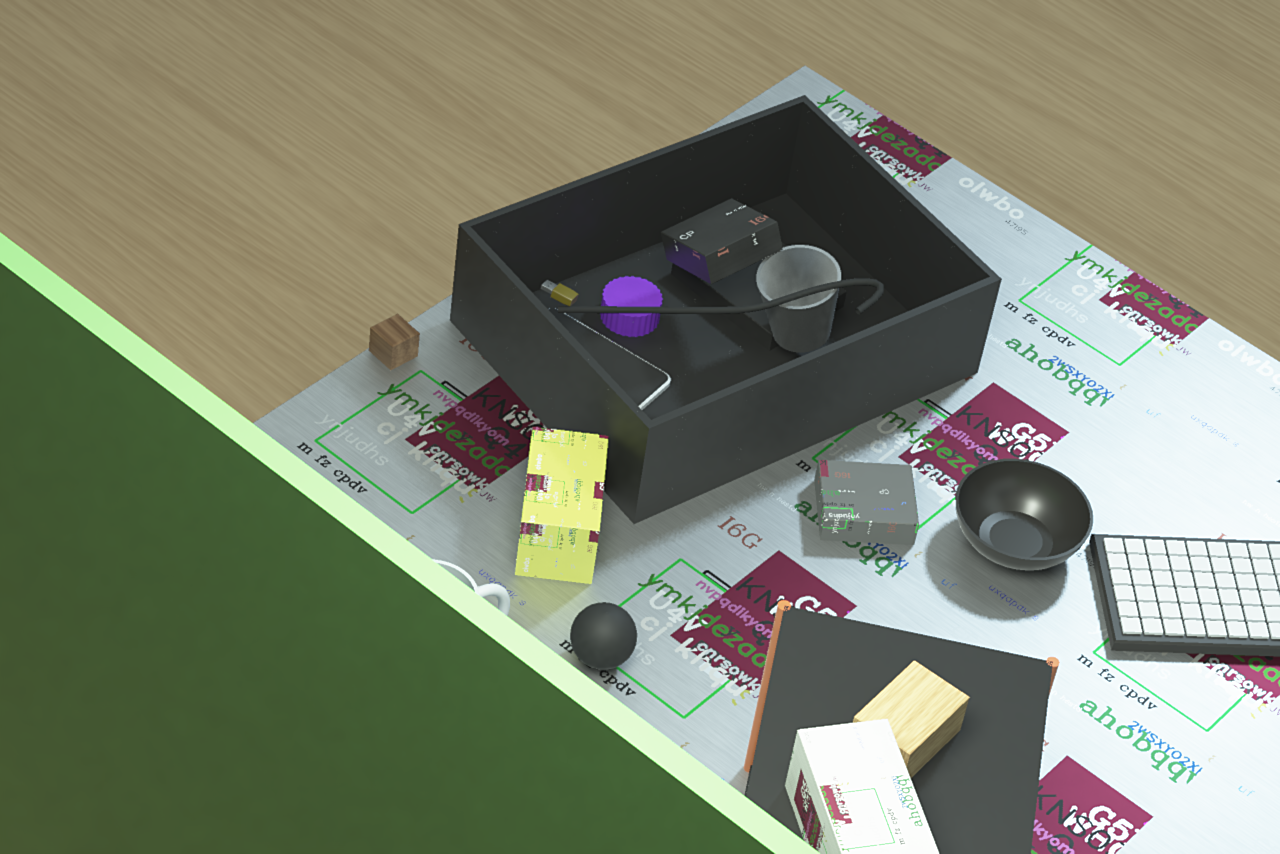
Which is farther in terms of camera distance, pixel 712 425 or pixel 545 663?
pixel 712 425

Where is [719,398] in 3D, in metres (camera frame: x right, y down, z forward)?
(0.069, -0.025, 2.761)

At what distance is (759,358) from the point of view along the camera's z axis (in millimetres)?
2975

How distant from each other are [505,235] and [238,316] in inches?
55.29

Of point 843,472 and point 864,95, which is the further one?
point 864,95

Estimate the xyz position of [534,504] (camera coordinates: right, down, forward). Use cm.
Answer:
(-9.0, 6.6, 271.7)

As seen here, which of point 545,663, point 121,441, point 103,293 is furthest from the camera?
point 103,293

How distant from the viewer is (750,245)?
114.50 inches

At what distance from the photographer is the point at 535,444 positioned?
2.768 metres

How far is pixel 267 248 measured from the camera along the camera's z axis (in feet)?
14.330

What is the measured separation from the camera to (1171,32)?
16.249ft

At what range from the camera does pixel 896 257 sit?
3.029 metres

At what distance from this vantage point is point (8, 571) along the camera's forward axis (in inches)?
97.39

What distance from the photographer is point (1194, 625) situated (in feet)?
9.099

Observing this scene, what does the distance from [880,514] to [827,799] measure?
0.583 metres

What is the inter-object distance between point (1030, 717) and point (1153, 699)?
1.086ft

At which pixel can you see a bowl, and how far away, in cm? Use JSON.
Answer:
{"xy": [1023, 513], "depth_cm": 286.6}

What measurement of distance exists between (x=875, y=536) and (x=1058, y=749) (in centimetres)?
26.7

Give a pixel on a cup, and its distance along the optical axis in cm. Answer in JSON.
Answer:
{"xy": [806, 312], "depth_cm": 289.2}
